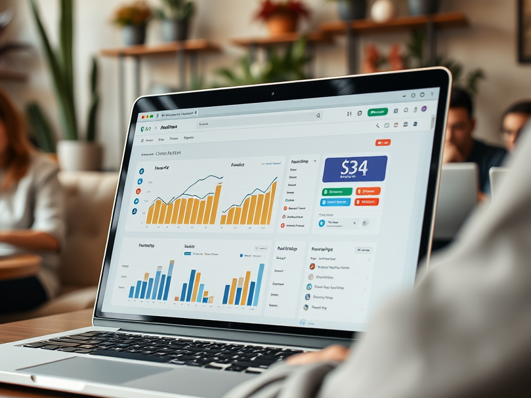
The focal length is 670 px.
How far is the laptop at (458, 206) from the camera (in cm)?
155.6
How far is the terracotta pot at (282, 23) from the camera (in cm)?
403.5
